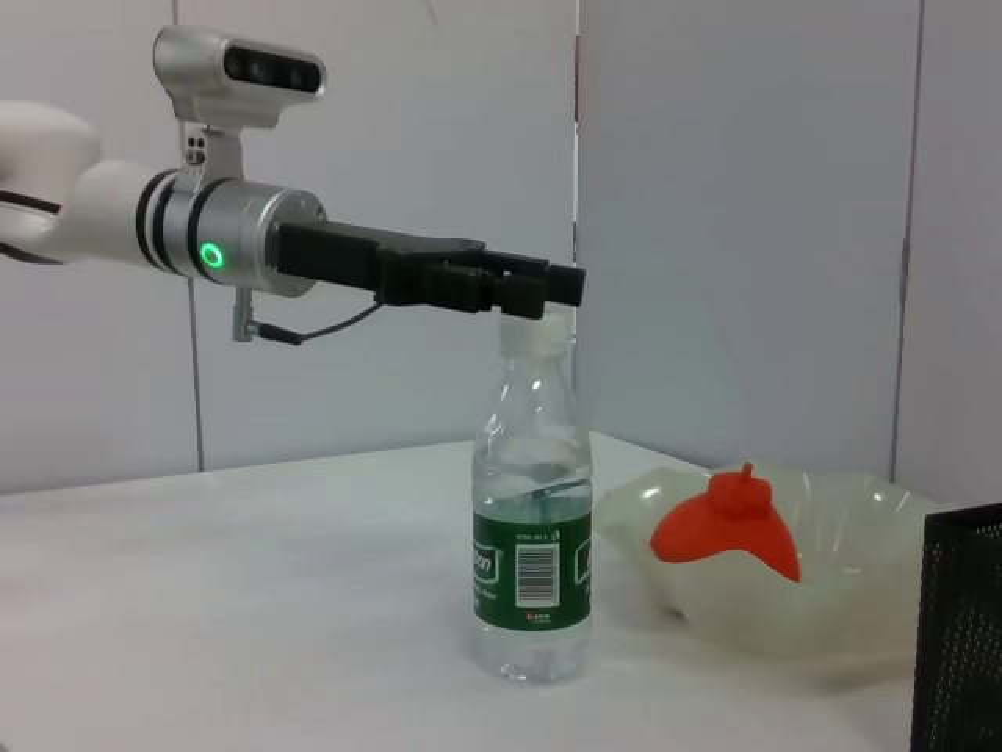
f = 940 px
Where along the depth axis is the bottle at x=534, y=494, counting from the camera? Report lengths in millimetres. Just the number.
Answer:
456
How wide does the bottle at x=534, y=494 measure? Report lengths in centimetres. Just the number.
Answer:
5.9
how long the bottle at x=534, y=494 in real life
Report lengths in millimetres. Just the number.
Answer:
176
